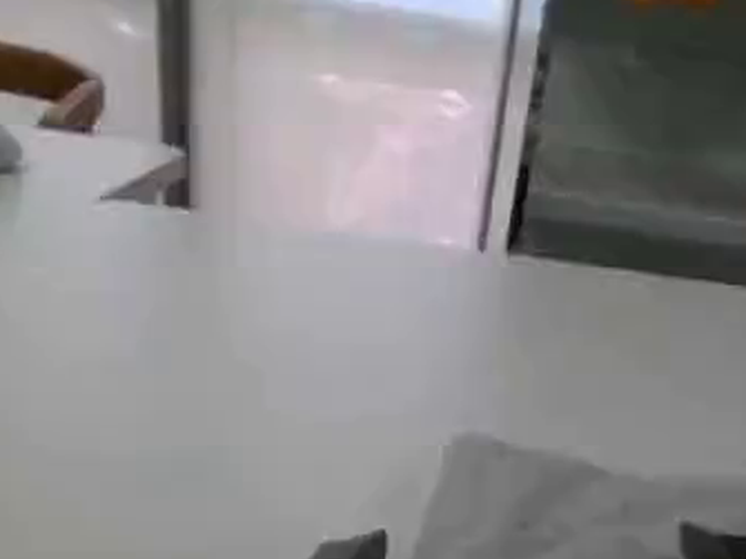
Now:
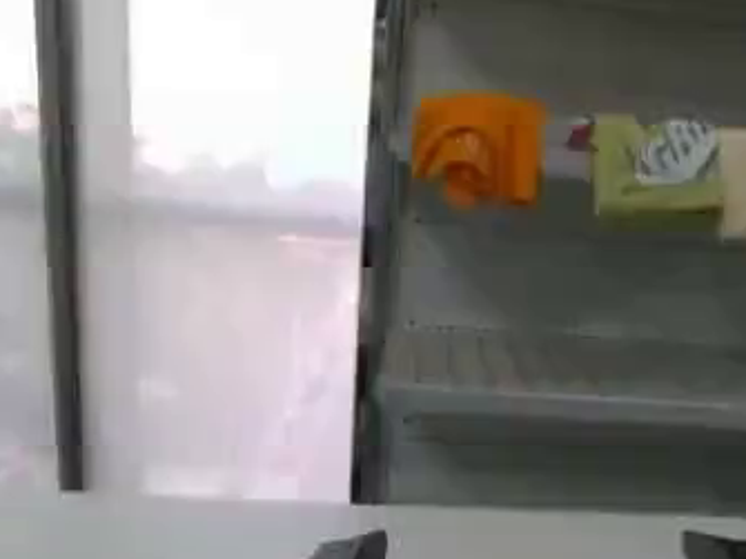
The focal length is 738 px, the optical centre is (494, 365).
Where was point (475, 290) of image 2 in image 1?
[604, 110]
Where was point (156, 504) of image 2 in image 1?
[413, 243]
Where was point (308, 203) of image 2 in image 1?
[430, 5]
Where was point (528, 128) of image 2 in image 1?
out of view
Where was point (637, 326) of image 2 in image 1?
out of view
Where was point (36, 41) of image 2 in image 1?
out of view
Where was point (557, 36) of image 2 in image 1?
out of view
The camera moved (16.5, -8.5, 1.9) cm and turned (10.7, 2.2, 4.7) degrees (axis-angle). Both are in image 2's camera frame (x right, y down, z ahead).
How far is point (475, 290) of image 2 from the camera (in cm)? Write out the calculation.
In image 1: (604, 110)
Lens distortion: small
Without the rotation = (604, 110) rotated by (-10.7, -2.2, -4.7) degrees = (556, 251)
Disparity in x = 556 − 475 = 81 px
Pixels from centre = 556 − 494 = 62 px
Depth = (focal length × move right − pixels from centre × move ahead) ÷ disparity = (738 × 16.5 − 62 × 1.9) ÷ 81 = (12177 − 117.8) ÷ 81 = 12059.2 ÷ 81 = 148.9 cm
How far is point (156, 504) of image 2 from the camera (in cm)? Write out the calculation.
In image 1: (413, 243)
Lens distortion: small
Without the rotation = (413, 243) rotated by (-10.7, -2.2, -4.7) degrees = (381, 390)
Disparity in x = 381 − 156 = 225 px
Pixels from centre = 381 − 494 = -113 px
Depth = (focal length × move right − pixels from centre × move ahead) ÷ disparity = (738 × 16.5 − (-113) × 1.9) ÷ 225 = (12177 − (-214.7)) ÷ 225 = 12391.7 ÷ 225 = 55.1 cm
